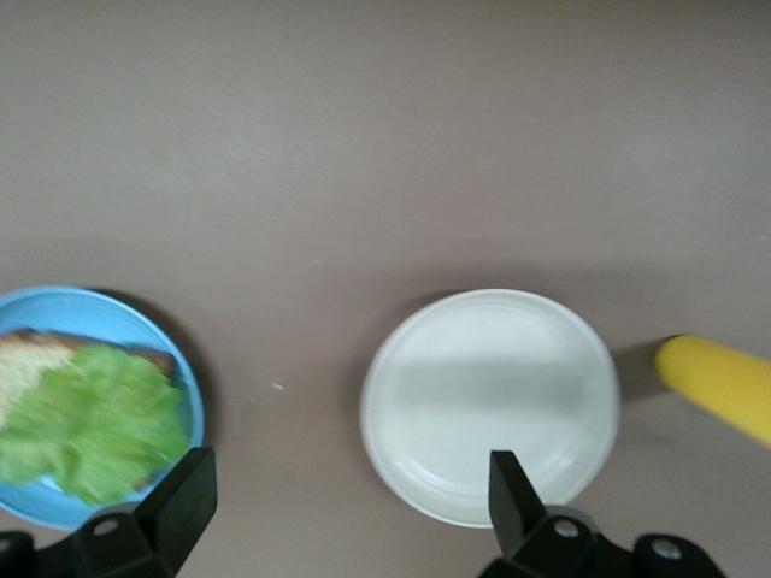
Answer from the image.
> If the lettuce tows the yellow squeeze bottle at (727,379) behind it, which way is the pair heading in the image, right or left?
Left.
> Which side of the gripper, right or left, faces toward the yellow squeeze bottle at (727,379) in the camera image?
Right.
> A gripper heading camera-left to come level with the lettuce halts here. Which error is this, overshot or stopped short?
Stopped short.
